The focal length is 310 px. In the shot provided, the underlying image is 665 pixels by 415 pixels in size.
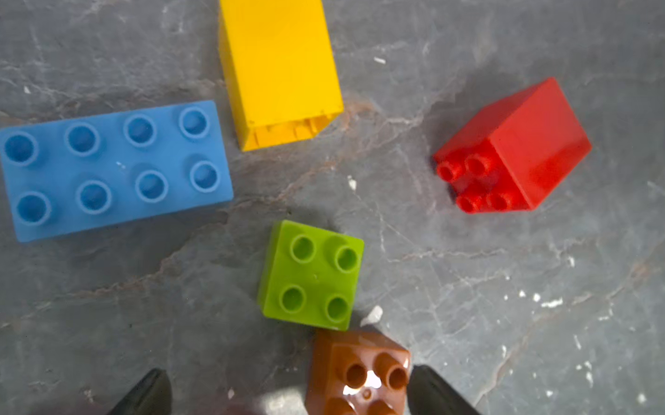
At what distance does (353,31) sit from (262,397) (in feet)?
0.485

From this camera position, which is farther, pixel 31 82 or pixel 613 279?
pixel 613 279

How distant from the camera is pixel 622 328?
7.48 inches

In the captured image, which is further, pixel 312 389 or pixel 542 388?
pixel 542 388

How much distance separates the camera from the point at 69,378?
0.095 meters

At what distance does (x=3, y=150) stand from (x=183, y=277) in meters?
0.063

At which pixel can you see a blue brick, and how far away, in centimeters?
[113,169], 8.7 centimeters

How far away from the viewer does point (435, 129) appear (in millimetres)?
153

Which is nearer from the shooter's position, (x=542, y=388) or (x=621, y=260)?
(x=542, y=388)

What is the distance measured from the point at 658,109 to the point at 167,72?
0.854 feet

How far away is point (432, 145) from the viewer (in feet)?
0.499

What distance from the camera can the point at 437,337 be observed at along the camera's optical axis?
5.88 inches

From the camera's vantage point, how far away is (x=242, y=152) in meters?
0.120

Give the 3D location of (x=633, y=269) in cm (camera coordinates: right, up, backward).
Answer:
(15.9, -3.2, -19.4)

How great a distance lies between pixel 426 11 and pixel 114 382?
0.634 ft

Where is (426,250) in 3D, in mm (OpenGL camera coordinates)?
(41, -18, -149)

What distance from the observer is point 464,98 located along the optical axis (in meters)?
0.159

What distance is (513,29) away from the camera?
0.563 ft
